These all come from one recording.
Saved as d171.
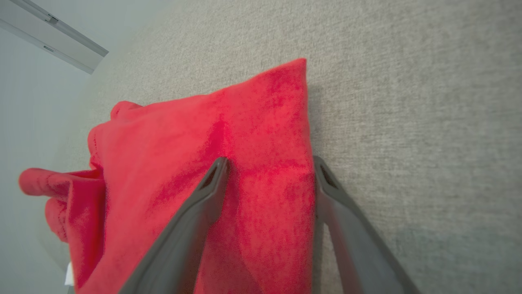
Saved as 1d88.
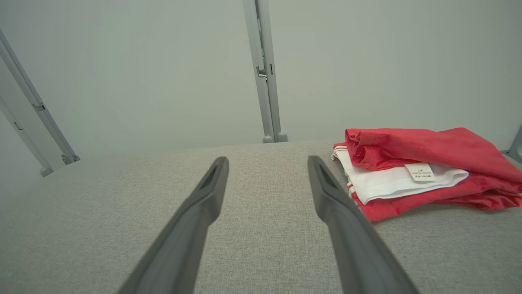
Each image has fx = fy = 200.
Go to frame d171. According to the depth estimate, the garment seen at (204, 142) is 0.114 meters from the camera.
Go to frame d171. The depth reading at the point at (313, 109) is 0.105 meters.
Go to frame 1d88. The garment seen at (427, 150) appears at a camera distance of 0.235 meters.
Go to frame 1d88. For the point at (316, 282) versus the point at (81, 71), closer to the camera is the point at (316, 282).
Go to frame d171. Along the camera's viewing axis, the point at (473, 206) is 0.065 meters out.
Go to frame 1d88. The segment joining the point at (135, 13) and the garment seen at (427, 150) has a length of 0.842 meters.
